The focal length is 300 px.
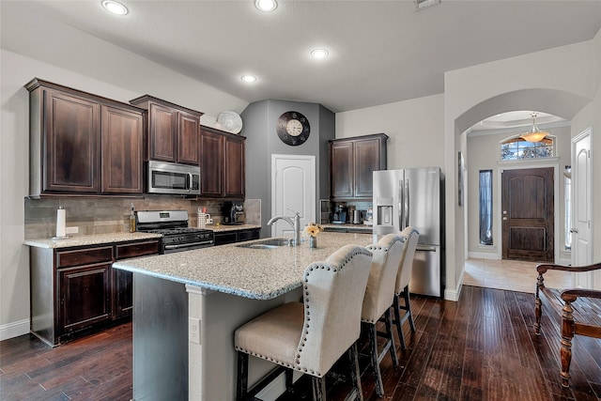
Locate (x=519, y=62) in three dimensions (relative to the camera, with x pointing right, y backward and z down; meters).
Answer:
(2.56, -3.49, -1.61)

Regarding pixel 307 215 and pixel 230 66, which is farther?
pixel 307 215

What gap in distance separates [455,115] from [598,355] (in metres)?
2.79

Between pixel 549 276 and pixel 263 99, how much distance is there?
18.3ft

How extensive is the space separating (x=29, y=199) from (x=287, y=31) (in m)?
3.01

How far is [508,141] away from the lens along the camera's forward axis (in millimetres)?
5863

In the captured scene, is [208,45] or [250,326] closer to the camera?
[250,326]

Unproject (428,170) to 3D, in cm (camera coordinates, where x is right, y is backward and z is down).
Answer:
(171, -400, -40)

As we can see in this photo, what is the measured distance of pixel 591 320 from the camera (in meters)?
2.11

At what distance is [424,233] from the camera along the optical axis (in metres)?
4.06

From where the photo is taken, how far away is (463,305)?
370 centimetres

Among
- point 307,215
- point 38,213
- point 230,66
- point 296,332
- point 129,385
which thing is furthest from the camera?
point 307,215

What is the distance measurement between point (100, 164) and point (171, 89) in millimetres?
1430

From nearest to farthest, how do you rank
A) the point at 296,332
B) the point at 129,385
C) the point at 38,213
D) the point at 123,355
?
the point at 296,332 → the point at 129,385 → the point at 123,355 → the point at 38,213

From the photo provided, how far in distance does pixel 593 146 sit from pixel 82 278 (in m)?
5.26

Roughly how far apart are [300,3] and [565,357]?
132 inches

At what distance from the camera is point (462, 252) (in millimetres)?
4926

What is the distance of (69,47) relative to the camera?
3004mm

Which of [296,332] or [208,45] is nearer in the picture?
[296,332]

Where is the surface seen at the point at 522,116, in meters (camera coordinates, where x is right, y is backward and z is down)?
(4.24, -5.72, -1.59)

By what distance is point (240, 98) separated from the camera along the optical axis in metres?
4.86

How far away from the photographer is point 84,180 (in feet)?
9.80

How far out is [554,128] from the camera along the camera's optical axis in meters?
6.03
